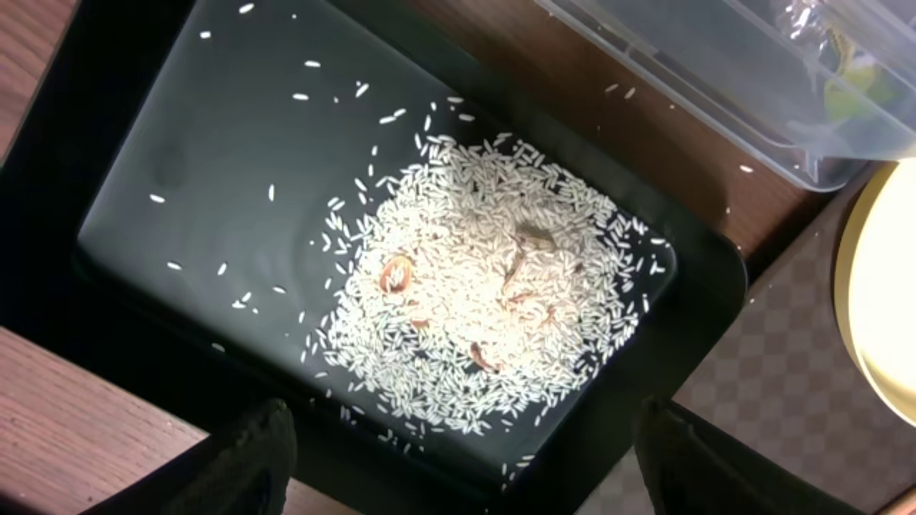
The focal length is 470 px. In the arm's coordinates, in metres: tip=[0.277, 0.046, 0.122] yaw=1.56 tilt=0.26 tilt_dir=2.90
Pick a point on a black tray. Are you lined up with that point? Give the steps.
Black tray: pixel (223, 140)
Where the gripper would land: (442, 276)
Error right in the picture ≈ -0.098 m
Error up in the picture ≈ 0.062 m
Picture right, in the arm's axes = (cos(yaw), sin(yaw)) = (cos(1.56), sin(1.56)) = (0.011, 1.000)
Picture up, in the arm's axes = (-sin(yaw), cos(yaw)) = (-1.000, 0.011)
Move = error right × picture right + error up × picture up = -0.098 × (0.011, 1.000) + 0.062 × (-1.000, 0.011) = (-0.063, -0.097) m
Goal = tip + move = (0.277, 0.046) + (-0.063, -0.097) = (0.214, -0.051) m
Distance to move = √((-0.063)² + (-0.097)²) = 0.116 m
Lined up (within 0.02 m)? 0.116 ≥ 0.02, so no
